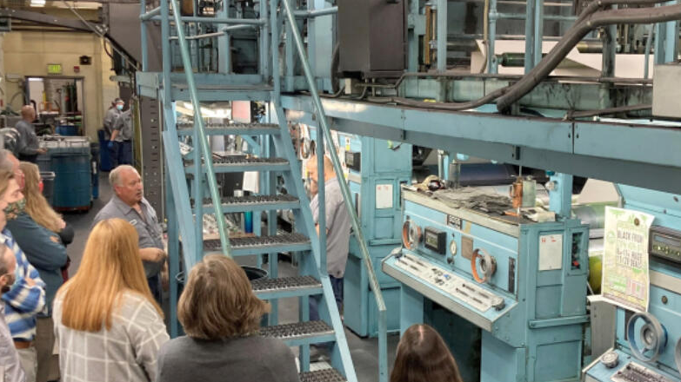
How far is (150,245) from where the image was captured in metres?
6.48

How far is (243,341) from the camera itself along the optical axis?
3021 mm

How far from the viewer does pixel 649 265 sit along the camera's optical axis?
438 centimetres

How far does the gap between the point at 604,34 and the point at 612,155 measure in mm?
861

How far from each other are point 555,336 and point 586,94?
297 cm

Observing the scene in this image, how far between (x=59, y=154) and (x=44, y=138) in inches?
35.4

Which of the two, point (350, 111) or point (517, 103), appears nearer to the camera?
point (517, 103)

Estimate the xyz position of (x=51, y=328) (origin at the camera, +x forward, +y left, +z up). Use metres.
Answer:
(5.86, 2.03, -0.98)

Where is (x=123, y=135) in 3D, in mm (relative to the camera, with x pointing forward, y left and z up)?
(19067, 4964, 1278)

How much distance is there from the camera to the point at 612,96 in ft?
10.4

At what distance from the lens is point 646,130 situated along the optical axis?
2.63 meters

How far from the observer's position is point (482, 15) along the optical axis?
7694 millimetres

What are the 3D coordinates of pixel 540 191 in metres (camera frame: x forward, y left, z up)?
(8.51, -2.12, 0.00)

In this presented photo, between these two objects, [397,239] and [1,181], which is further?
[397,239]

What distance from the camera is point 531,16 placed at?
12.3ft

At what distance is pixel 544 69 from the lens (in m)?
3.11

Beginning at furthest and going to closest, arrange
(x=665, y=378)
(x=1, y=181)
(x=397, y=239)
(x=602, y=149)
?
(x=397, y=239) > (x=1, y=181) > (x=665, y=378) > (x=602, y=149)

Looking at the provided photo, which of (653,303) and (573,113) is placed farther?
(653,303)

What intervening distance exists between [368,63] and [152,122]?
5.57 meters

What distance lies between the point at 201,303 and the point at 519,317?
3241mm

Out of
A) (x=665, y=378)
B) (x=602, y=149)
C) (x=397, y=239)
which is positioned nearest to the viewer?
(x=602, y=149)

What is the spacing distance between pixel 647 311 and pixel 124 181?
3803 mm

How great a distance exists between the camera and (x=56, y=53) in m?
23.1
